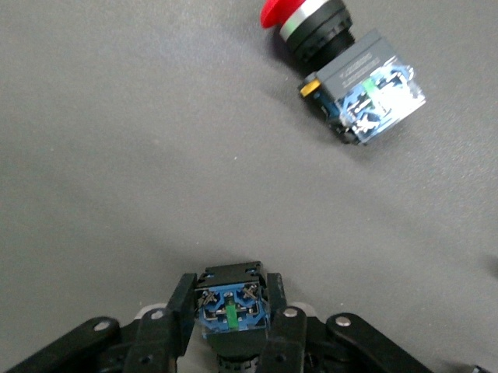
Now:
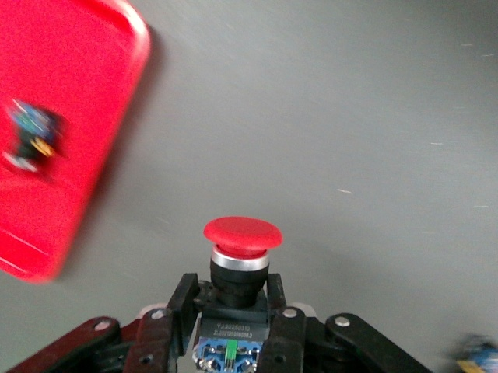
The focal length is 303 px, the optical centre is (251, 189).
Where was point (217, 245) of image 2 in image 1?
moved
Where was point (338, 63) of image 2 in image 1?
out of view
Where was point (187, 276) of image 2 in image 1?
on the gripper
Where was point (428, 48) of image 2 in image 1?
out of view
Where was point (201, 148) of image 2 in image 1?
out of view
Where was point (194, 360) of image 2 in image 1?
moved
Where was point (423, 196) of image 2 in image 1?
out of view
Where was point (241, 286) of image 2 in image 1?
moved
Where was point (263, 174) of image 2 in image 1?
out of view
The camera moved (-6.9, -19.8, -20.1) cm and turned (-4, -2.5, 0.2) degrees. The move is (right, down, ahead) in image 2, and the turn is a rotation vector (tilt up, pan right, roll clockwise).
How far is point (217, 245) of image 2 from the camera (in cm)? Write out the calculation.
Match in image 1: it moved, so can't triangulate
Depth ~ 14.8 cm
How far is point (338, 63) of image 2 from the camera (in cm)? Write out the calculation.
Match in image 1: out of view, so can't triangulate
Depth ~ 30.1 cm
